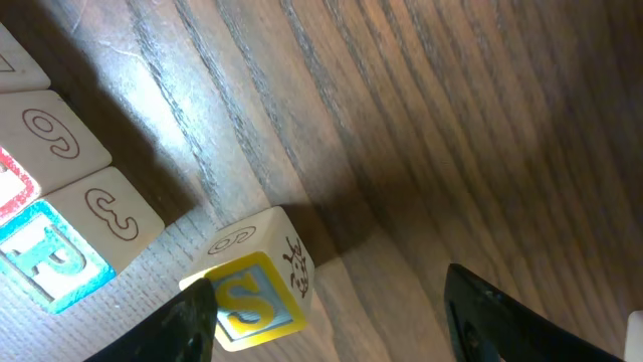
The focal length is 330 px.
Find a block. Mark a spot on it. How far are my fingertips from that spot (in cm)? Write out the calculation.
Where the fingertips would meet: at (317, 299), depth ≈ 9.5 cm
Block: at (255, 264), depth ≈ 9.3 cm
Ahead = object depth - fingertip depth = 9.3 - 9.5 = -0.2 cm
Right of the fingertips ≈ -1.8 cm
Down from the fingertips ≈ -1.0 cm
Straight-line distance = sqrt(ahead^2 + right^2 + down^2) = sqrt((-0.2)^2 + (-1.8)^2 + (-1.0)^2) = 2.1 cm
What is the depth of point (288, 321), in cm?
9.8
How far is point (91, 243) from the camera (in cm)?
9.3
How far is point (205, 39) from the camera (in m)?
0.10
